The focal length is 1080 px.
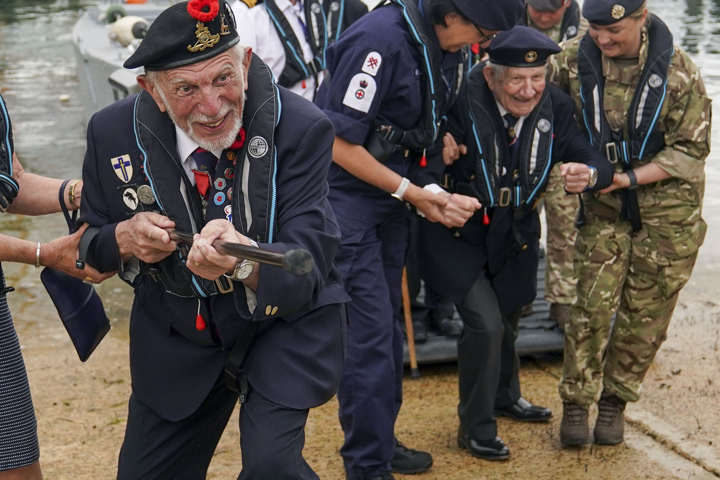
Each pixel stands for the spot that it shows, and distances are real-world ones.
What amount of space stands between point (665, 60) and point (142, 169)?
2158 mm

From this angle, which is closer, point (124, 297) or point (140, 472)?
point (140, 472)

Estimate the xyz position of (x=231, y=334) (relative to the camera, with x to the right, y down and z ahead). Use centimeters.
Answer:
(-32, 24, 269)

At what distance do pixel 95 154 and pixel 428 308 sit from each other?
2.99 m

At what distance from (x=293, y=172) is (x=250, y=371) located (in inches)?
19.9

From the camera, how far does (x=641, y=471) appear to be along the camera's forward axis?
3.96m

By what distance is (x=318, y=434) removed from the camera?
4486 millimetres

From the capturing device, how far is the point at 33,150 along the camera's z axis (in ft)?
38.6

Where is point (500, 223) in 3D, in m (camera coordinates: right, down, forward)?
(0.52, -0.06, 3.97)

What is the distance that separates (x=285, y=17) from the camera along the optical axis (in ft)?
17.5

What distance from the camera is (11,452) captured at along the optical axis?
2.84 meters

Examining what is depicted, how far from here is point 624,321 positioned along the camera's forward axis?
4218mm

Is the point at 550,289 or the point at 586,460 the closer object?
the point at 586,460

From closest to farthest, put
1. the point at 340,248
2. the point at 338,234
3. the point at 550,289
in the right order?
the point at 338,234, the point at 340,248, the point at 550,289

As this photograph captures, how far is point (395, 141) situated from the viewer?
3.75m

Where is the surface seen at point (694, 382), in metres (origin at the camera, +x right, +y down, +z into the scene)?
(1.51, 0.64, 4.89)

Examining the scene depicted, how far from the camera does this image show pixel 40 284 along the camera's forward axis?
7.43 m

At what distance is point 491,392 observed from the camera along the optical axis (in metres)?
4.07

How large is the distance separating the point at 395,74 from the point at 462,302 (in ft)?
2.94

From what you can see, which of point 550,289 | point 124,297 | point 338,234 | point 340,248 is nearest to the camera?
point 338,234

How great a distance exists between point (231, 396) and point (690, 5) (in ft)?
90.3

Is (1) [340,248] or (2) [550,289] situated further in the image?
(2) [550,289]

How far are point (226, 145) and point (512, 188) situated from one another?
62.5 inches
